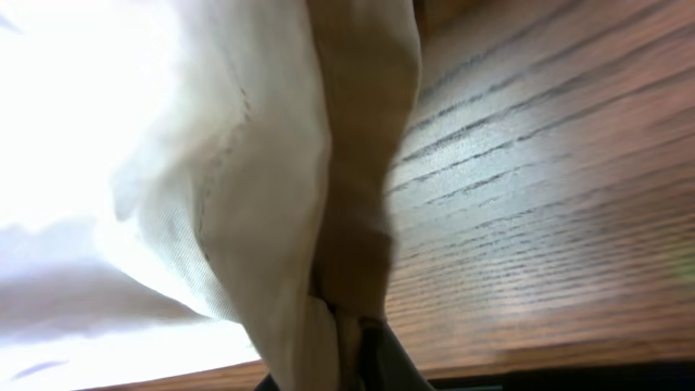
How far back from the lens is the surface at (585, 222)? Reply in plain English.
Maybe 11.6cm.
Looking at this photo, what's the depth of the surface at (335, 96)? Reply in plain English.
9.9cm.
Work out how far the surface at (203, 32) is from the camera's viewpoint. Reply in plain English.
The surface at (203, 32) sits about 9.6cm away.
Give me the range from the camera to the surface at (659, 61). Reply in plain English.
Its depth is about 8.4cm.
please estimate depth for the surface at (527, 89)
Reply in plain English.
Around 9.4cm.
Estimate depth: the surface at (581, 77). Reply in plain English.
Depth: 8.9cm.
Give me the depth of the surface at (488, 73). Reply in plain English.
About 9.3cm from the camera.
